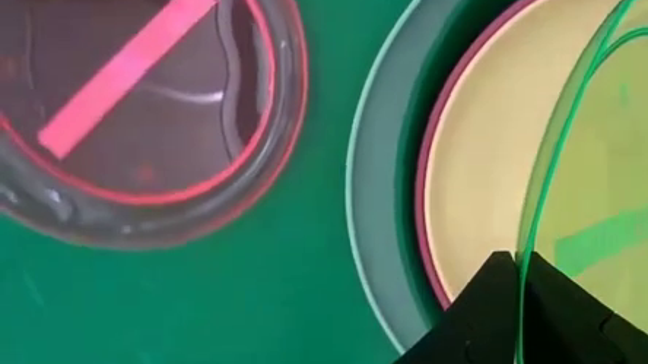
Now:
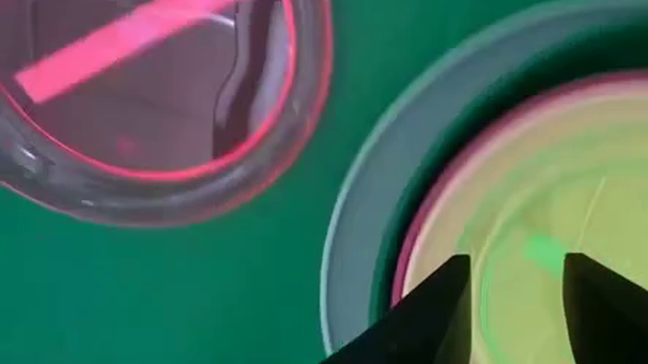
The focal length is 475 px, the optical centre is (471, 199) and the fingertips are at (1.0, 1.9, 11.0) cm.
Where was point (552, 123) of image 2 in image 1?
[524, 24]
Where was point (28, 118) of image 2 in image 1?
[52, 171]
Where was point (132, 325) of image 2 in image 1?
[195, 335]
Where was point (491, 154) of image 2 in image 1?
[472, 70]
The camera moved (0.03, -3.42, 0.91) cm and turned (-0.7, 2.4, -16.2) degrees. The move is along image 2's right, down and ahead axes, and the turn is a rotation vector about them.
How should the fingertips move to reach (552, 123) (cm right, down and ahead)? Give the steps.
Match in image 1: (524, 24)
Lens distortion: small
Without the rotation = (524, 24) rotated by (0.7, -2.4, 16.2) degrees = (552, 37)
Parallax in y = 37 − 123 = -86 px
Pixels from centre = 37 − 199 = -162 px
Depth = (focal length × move down − pixels from centre × move ahead) / parallax = (475 × (-3.42) − (-162) × 0.91) / (-86) = (-1624.5 − (-147.42)) / (-86) = -1477.08 / (-86) = 17.2 cm
Right of the camera = (x − centre x) × depth / focal length = (552 − 471) × 17.2 / 475 = 2.9 cm
Down from the camera = (y − centre y) × depth / focal length = (123 − 199) × 17.2 / 475 = -2.8 cm
From the fingertips = (right, down, depth) − fingertips = (2.9, -2.8, 17.2) − (1.0, 1.9, 11.0) = (1.9, -4.7, 6.2) cm
Between the fingers? no
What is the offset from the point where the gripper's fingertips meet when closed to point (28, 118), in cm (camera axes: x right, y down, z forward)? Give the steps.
Match in image 1: (52, 171)
Lens distortion: small
Without the rotation = (52, 171) rotated by (0.7, -2.4, 16.2) degrees = (41, 41)
Parallax in y = 41 − 118 = -77 px
Pixels from centre = 41 − 199 = -158 px
Depth = (focal length × move down − pixels from centre × move ahead) / parallax = (475 × (-3.42) − (-158) × 0.91) / (-77) = (-1624.5 − (-143.78)) / (-77) = -1480.72 / (-77) = 19.2 cm
Right of the camera ≈ -18.2 cm
Down from the camera ≈ -3.3 cm
From the fingertips = (right, down, depth) − fingertips = (-18.2, -3.3, 19.2) − (1.0, 1.9, 11.0) = (-19.2, -5.2, 8.2) cm
Between the fingers? no
